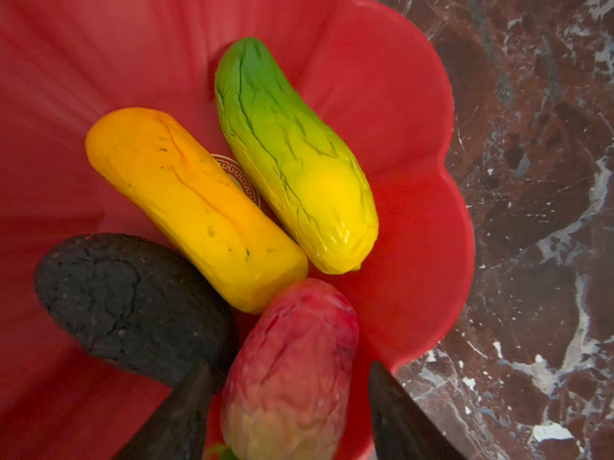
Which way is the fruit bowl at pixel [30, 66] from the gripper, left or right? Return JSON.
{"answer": "left"}

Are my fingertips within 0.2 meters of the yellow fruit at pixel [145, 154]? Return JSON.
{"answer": true}

